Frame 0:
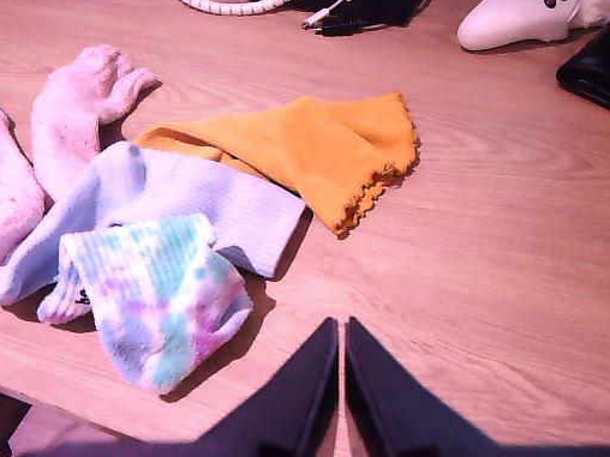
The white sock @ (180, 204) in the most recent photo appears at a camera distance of 0.368 m.
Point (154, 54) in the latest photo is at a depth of 0.548 m.
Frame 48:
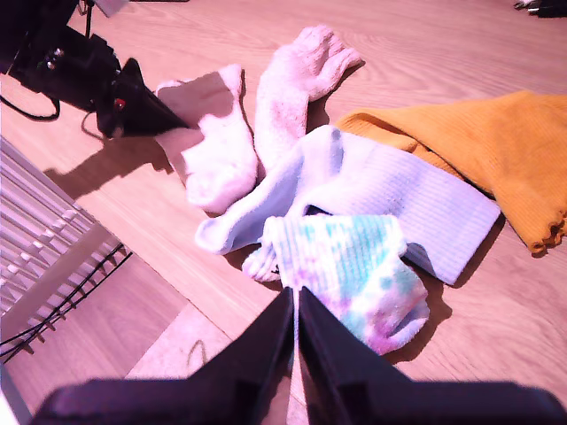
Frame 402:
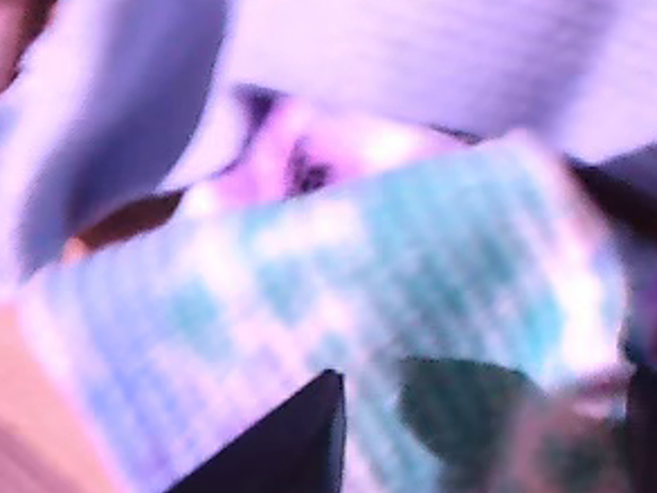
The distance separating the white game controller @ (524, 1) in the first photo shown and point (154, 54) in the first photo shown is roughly 0.354 m.
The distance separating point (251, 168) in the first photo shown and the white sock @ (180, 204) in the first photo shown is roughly 0.061 m.
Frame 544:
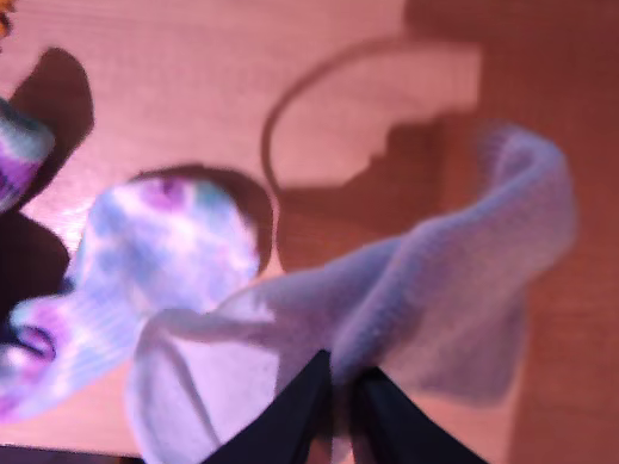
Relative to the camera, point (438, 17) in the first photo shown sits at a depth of 0.547 m.
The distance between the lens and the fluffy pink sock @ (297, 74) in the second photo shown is 0.405 m.
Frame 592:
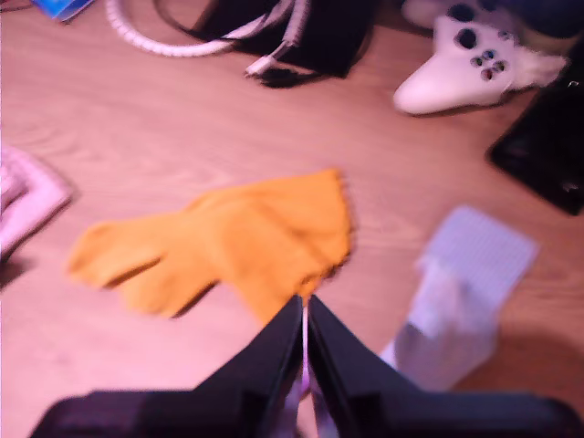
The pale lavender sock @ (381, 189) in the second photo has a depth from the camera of 0.281 m.
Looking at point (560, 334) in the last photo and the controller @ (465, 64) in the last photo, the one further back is the controller @ (465, 64) in the last photo.
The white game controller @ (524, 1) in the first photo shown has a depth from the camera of 0.475 m.
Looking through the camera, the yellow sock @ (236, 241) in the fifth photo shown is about 0.311 m away.
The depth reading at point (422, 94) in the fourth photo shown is 0.264 m.
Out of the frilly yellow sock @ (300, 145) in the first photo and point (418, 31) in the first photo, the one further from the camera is point (418, 31) in the first photo.
